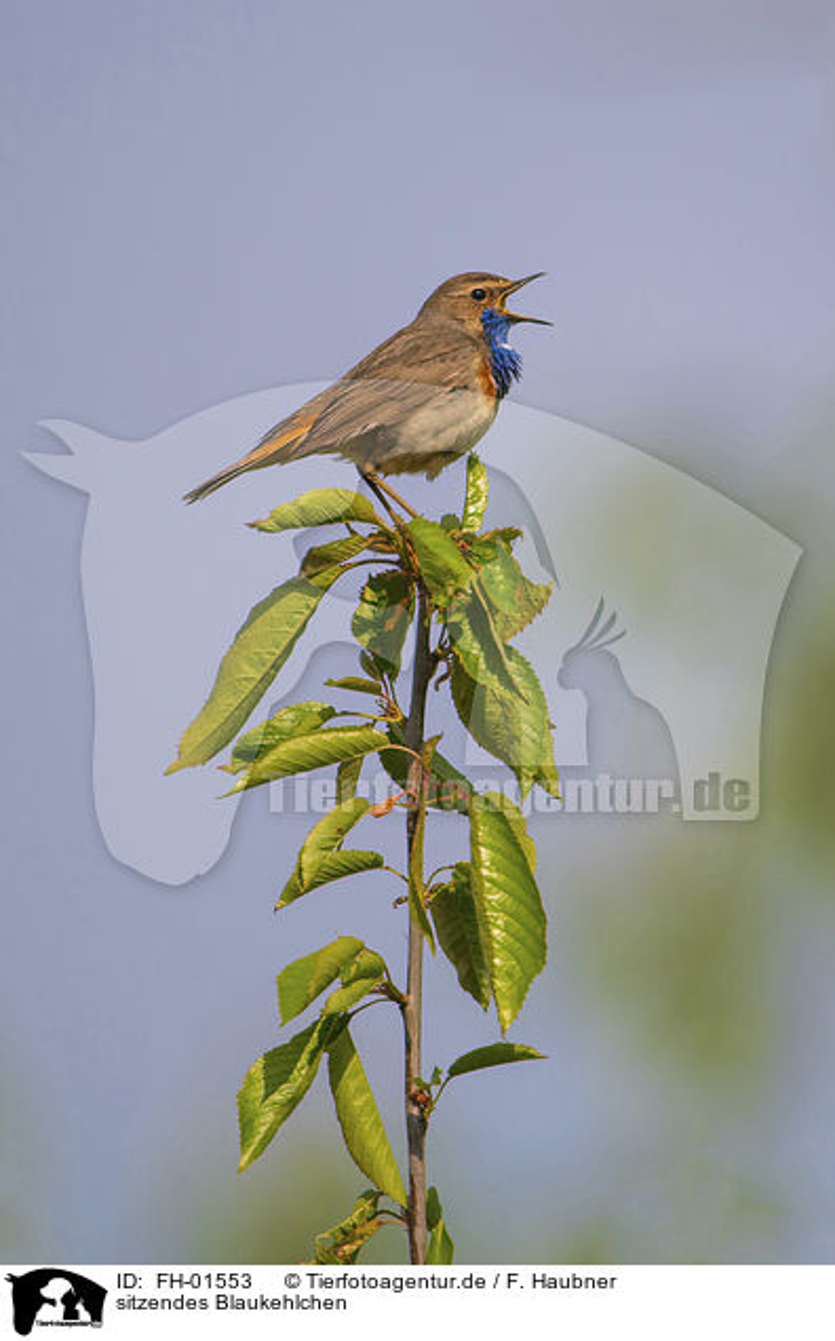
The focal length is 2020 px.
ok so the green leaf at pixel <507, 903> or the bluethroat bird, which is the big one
bluethroat bird
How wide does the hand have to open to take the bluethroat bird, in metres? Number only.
0.048
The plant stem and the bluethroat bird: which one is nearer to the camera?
plant stem
